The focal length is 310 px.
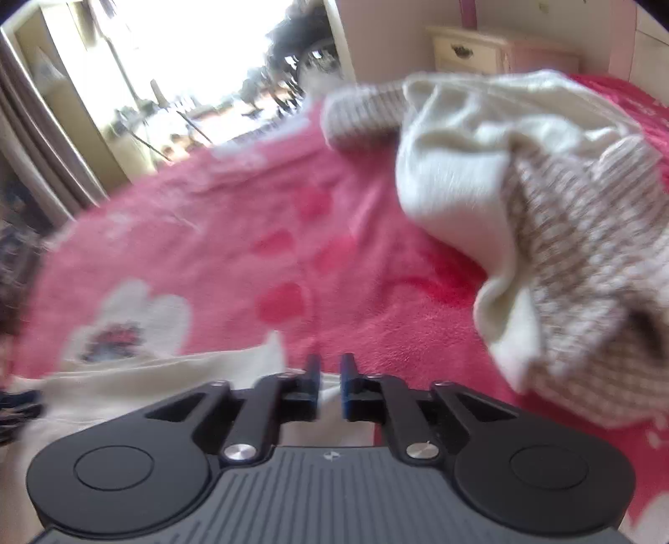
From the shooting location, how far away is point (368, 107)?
15.50 inches

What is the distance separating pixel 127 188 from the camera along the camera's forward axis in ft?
1.904

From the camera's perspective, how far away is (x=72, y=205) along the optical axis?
47.01 inches

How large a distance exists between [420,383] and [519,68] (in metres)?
1.033

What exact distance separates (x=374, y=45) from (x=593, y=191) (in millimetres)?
1418

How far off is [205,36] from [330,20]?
180.3cm

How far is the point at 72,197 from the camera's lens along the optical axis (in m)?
1.189

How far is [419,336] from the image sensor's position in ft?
0.735

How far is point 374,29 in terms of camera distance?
106.0cm

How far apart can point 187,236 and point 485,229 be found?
0.354m

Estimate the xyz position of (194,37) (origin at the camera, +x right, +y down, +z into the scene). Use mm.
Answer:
(-1325, -2397, 2059)

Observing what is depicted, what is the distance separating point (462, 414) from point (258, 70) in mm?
2400

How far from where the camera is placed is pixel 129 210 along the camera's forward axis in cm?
49.7

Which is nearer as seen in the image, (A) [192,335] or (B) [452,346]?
(B) [452,346]

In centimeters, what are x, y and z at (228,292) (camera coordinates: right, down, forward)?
(-10.5, 0.6, 30.5)

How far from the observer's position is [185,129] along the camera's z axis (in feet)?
7.944

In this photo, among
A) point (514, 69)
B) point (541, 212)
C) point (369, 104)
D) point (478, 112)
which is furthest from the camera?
point (514, 69)

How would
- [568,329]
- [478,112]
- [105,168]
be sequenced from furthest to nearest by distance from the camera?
[105,168] → [478,112] → [568,329]

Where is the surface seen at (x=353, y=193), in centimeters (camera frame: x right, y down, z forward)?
(2.4, -10.8, 35.4)

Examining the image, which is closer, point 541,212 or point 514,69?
point 541,212

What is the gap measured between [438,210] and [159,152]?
2519 millimetres

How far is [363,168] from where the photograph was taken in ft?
1.243

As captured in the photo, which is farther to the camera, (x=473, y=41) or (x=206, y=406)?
(x=473, y=41)
